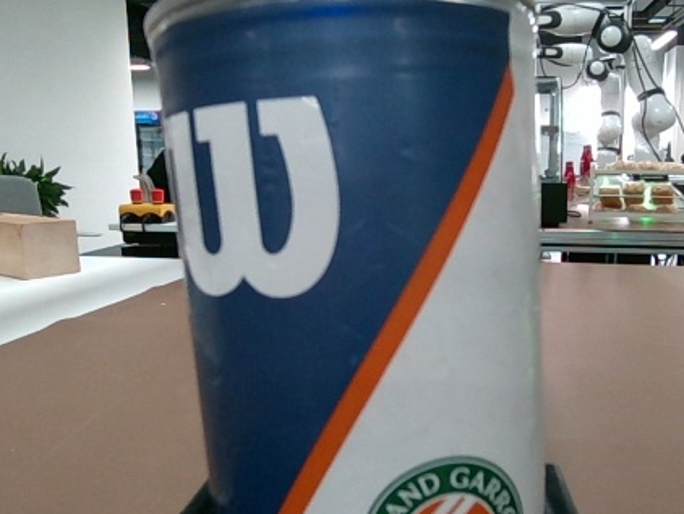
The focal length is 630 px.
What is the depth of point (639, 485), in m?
0.368
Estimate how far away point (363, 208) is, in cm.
9.5
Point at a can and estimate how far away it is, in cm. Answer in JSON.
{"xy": [347, 96], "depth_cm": 9.2}
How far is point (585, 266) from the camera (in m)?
1.124
